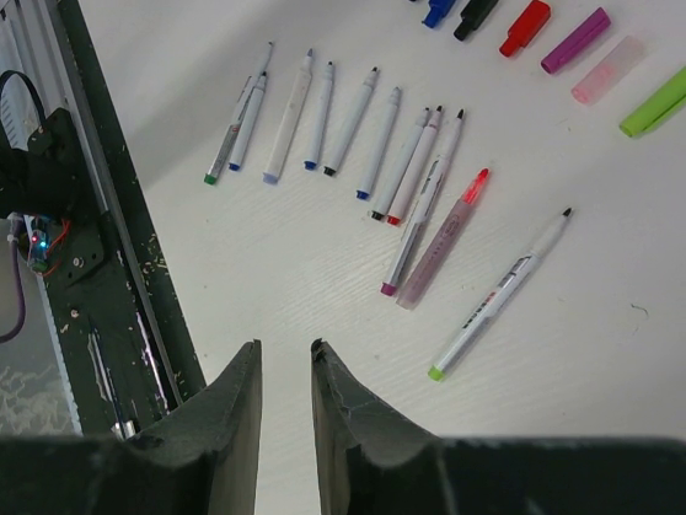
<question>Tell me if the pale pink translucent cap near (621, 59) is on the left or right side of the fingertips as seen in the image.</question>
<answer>Right.</answer>
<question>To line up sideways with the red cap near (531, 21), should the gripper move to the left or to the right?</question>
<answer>Right.</answer>
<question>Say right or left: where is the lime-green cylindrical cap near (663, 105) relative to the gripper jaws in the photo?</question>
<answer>Right.</answer>
